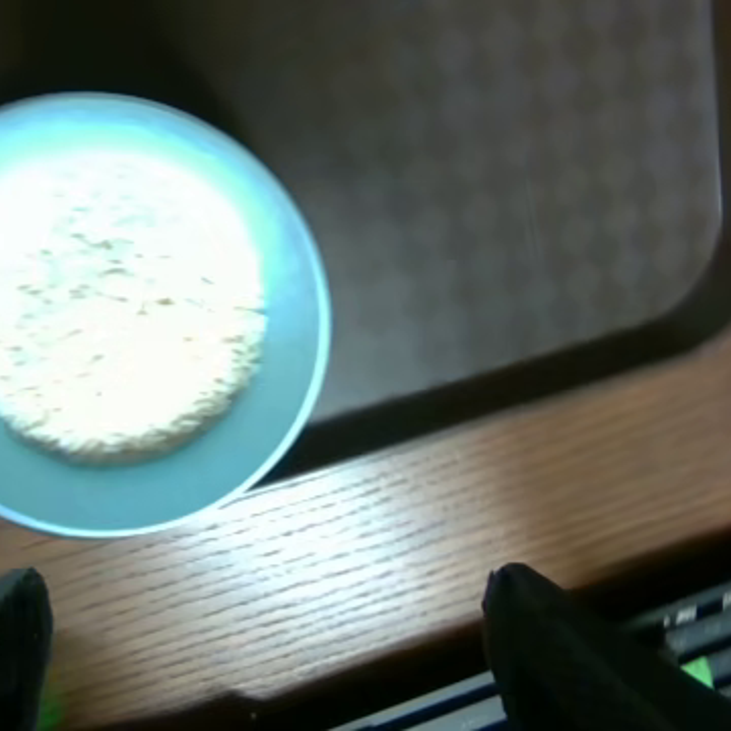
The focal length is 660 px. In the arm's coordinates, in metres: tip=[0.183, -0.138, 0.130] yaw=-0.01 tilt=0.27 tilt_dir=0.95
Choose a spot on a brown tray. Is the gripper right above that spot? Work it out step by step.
Brown tray: at (518, 145)
Going straight down, the gripper lands at: (207, 379)
Offset right in the image ~ 0.107 m
Offset up in the image ~ 0.076 m
Image right, in the arm's axes = (cos(yaw), sin(yaw)) = (cos(-0.01), sin(-0.01)) = (1.000, -0.010)
Image up, in the arm's axes = (-sin(yaw), cos(yaw)) = (0.010, 1.000)
Move = offset right * image right + offset up * image up = 0.107 * (1.000, -0.010) + 0.076 * (0.010, 1.000) = (0.108, 0.075) m
Target = tip + move = (0.183, -0.138) + (0.108, 0.075) = (0.291, -0.063) m
Length of the move = sqrt(0.108**2 + 0.075**2) = 0.131 m
Lined up (within 0.02 m)? 0.131 >= 0.02, so no
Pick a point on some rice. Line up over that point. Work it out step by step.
Rice: at (108, 307)
Going straight down, the gripper lands at: (207, 379)
Offset right in the image ~ -0.030 m
Offset up in the image ~ 0.024 m
Image right, in the arm's axes = (cos(yaw), sin(yaw)) = (cos(-0.01), sin(-0.01)) = (1.000, -0.010)
Image up, in the arm's axes = (-sin(yaw), cos(yaw)) = (0.010, 1.000)
Move = offset right * image right + offset up * image up = -0.030 * (1.000, -0.010) + 0.024 * (0.010, 1.000) = (-0.030, 0.024) m
Target = tip + move = (0.183, -0.138) + (-0.030, 0.024) = (0.153, -0.114) m
Length of the move = sqrt((-0.030)**2 + 0.024**2) = 0.038 m
Lined up to begin with (within 0.02 m)? 0.038 >= 0.02, so no
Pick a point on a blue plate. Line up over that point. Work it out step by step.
Blue plate: at (68, 498)
Going straight down, the gripper lands at: (207, 379)
Offset right in the image ~ -0.044 m
Offset up in the image ~ -0.031 m
Image right, in the arm's axes = (cos(yaw), sin(yaw)) = (cos(-0.01), sin(-0.01)) = (1.000, -0.010)
Image up, in the arm's axes = (-sin(yaw), cos(yaw)) = (0.010, 1.000)
Move = offset right * image right + offset up * image up = -0.044 * (1.000, -0.010) + (-0.031) * (0.010, 1.000) = (-0.044, -0.031) m
Target = tip + move = (0.183, -0.138) + (-0.044, -0.031) = (0.139, -0.169) m
Length of the move = sqrt((-0.044)**2 + (-0.031)**2) = 0.054 m
Lined up to begin with (within 0.02 m)? 0.054 >= 0.02, so no
